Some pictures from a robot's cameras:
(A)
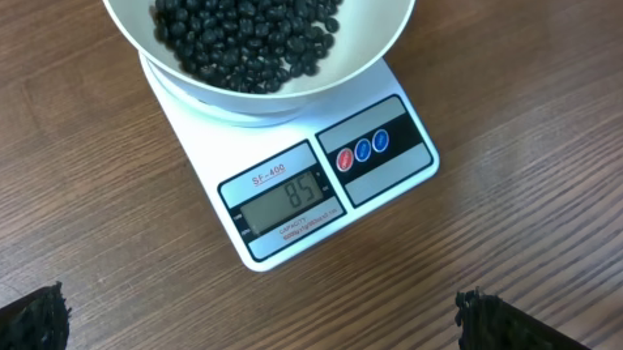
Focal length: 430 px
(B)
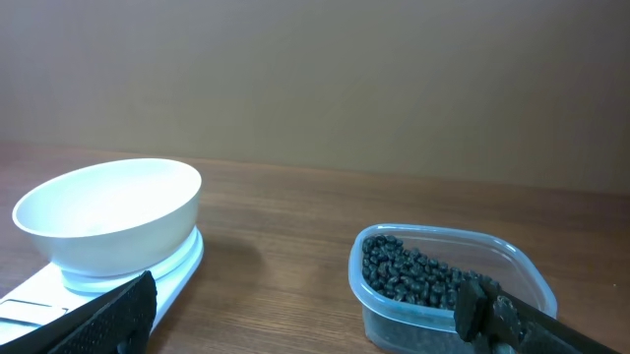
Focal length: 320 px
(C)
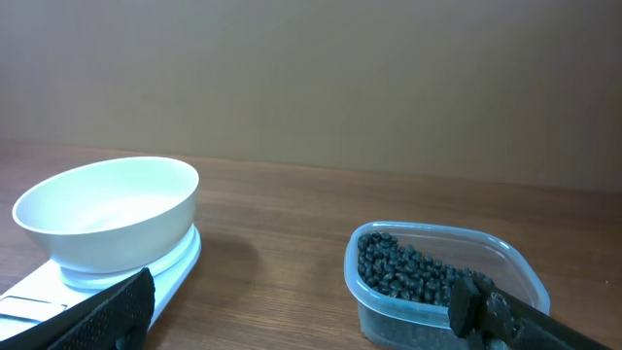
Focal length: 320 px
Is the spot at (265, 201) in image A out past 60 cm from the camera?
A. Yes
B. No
B
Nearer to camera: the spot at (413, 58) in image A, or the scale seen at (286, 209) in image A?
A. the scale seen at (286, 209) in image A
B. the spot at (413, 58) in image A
A
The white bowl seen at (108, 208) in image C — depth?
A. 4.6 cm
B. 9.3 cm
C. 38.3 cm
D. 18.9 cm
C
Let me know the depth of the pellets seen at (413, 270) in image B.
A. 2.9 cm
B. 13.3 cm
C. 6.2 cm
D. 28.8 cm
D
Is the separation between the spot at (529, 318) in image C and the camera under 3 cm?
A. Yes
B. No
B
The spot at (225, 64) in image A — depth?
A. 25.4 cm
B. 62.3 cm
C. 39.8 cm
A
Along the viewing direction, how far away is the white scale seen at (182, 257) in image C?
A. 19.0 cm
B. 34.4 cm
B
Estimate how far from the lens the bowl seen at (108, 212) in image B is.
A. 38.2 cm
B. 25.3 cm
A
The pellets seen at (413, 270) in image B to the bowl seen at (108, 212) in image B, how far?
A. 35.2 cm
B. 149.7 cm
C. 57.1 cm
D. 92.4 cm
A
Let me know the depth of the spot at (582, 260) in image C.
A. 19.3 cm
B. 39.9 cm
B
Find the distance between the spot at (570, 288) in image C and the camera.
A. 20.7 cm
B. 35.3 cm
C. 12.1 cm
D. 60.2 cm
B
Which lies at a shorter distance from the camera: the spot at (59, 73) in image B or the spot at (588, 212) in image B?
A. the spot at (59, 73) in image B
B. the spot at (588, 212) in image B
B
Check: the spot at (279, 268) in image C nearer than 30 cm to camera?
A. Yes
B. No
B
